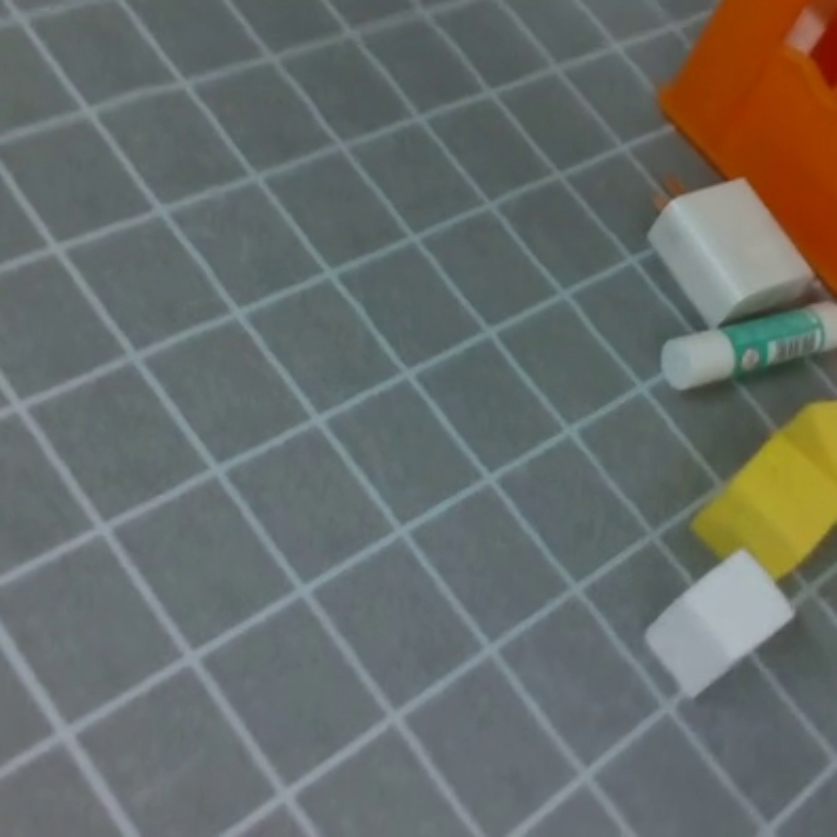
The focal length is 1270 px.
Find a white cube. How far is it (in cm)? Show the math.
Position in the image: (722, 623)
Endpoints: (663, 665), (770, 580)
Apparent span = √((770 - 663)² + (665 - 580)²) = 137 px
Physical span ≈ 4.5 cm
Depth = focal length · physical span / apparent span = 1270 · 4.5 / 137 = 41.7 cm
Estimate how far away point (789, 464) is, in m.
0.442
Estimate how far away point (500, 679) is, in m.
0.401
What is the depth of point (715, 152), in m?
0.566
